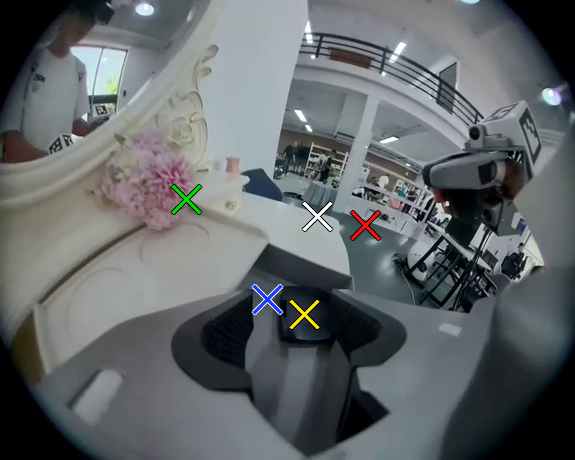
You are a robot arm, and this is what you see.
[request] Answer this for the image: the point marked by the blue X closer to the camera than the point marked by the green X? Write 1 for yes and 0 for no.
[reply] 0
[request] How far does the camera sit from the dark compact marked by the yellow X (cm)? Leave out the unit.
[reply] 14.3
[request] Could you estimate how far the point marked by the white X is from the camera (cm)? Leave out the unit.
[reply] 45.3
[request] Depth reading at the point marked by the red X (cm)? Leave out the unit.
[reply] 264.6
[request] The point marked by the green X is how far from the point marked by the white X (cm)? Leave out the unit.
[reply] 38.5
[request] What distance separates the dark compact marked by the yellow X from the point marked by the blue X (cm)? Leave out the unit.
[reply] 5.3
